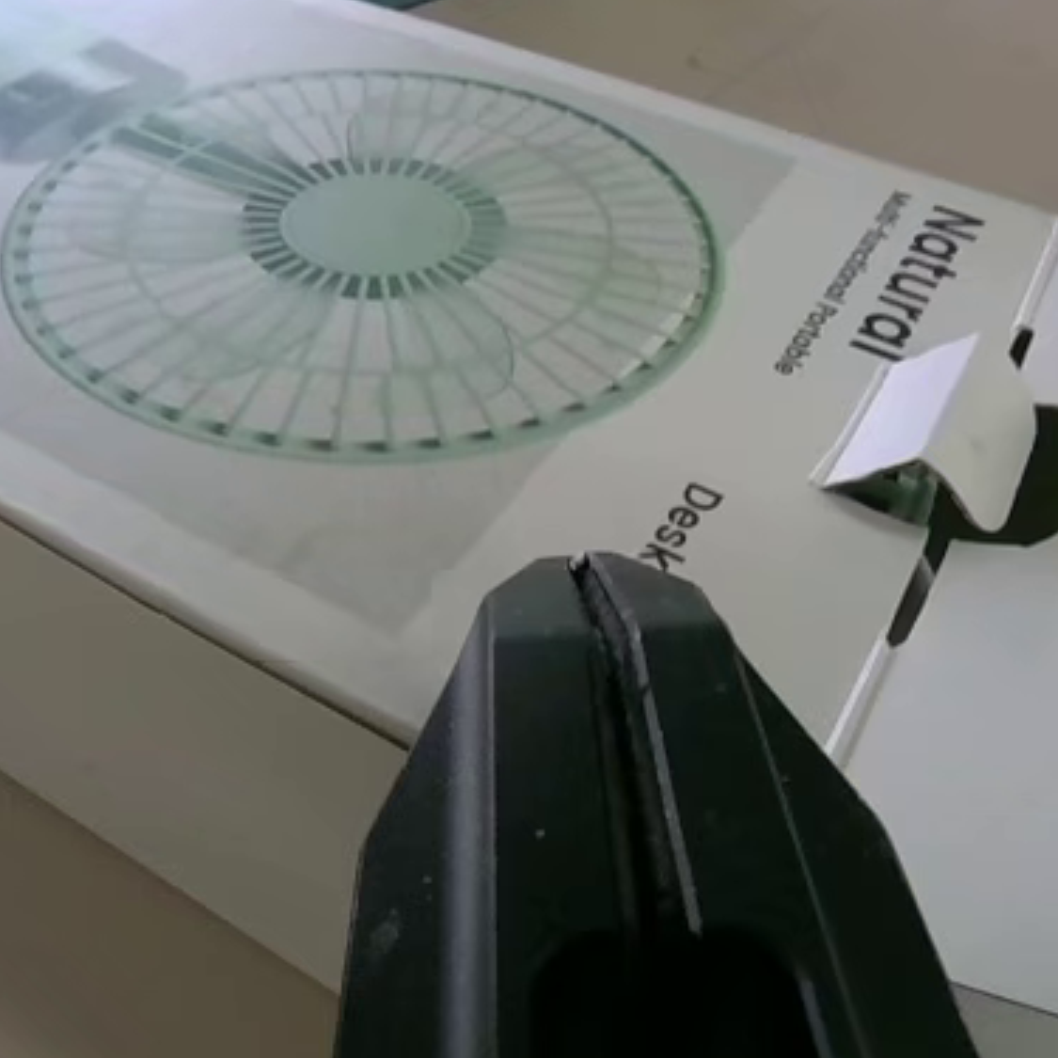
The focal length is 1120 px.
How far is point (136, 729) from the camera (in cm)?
14.3
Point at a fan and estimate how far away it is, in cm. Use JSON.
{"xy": [306, 263], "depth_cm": 16.4}
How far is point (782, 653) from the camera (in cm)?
12.0
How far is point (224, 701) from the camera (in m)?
0.125
